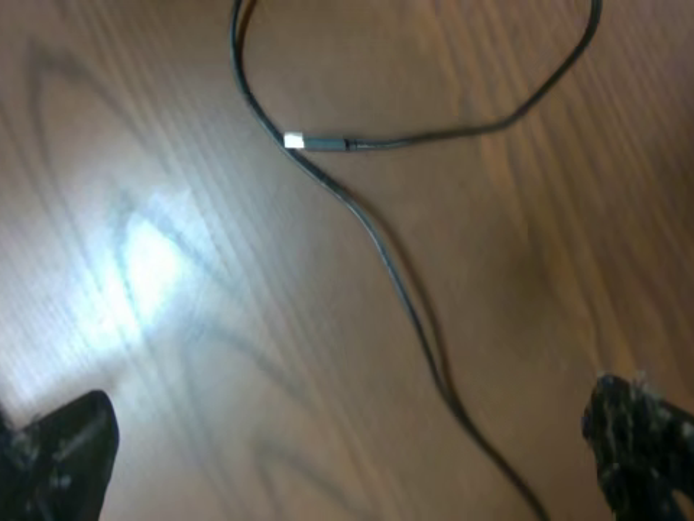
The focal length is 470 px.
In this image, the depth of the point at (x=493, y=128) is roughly 30 centimetres.
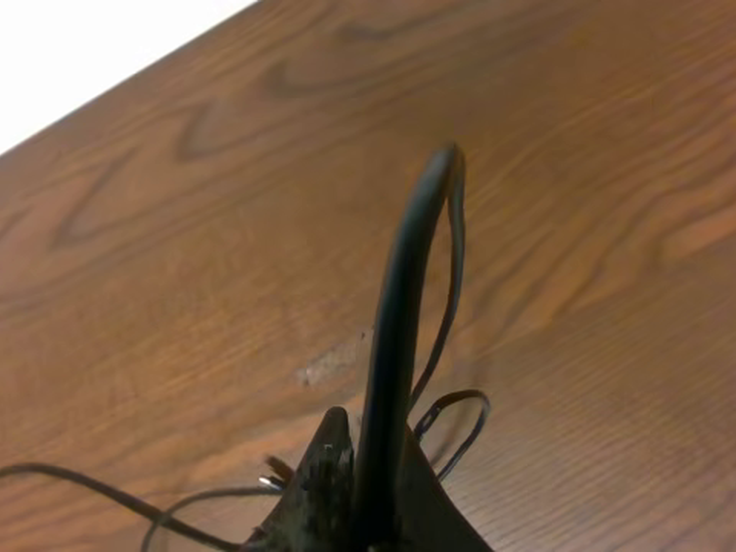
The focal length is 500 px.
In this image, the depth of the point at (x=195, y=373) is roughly 39 centimetres.
